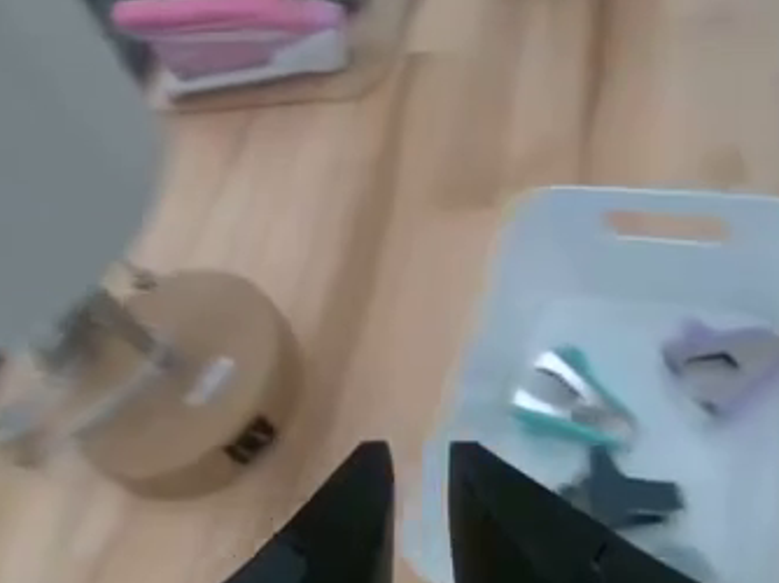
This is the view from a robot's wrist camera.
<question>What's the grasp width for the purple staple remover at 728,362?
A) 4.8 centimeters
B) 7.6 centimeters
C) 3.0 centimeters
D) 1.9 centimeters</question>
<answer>A</answer>
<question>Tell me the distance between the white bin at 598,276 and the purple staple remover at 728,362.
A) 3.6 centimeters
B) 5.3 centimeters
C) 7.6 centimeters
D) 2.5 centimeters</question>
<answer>C</answer>
